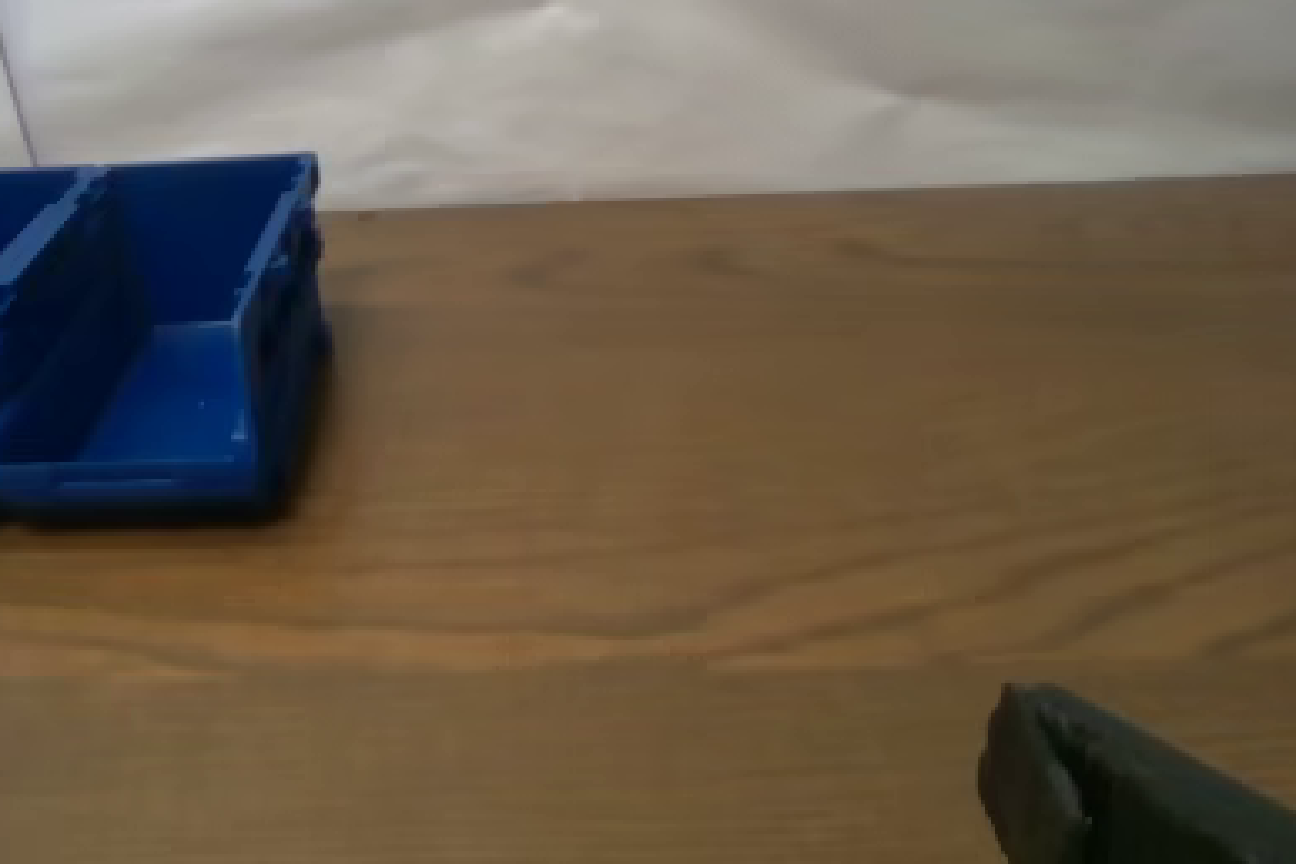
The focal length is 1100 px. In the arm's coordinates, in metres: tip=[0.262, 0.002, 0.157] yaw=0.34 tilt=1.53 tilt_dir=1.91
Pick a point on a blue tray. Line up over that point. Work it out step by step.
Blue tray: at (18, 343)
Spot straight below the gripper: below the image
Offset right in the image ≈ -0.176 m
Offset up in the image ≈ 0.256 m
Image right, in the arm's axes = (cos(yaw), sin(yaw)) = (cos(0.34), sin(0.34)) = (0.943, 0.333)
Image up, in the arm's axes = (-sin(yaw), cos(yaw)) = (-0.333, 0.943)
Move = offset right × image right + offset up × image up = -0.176 × (0.943, 0.333) + 0.256 × (-0.333, 0.943) = (-0.251, 0.183) m
Goal = tip + move = (0.262, 0.002) + (-0.251, 0.183) = (0.011, 0.185) m
Length of the move = √((-0.251)² + 0.183²) = 0.311 m
Already lined up (within 0.02 m)? 0.311 ≥ 0.02, so no
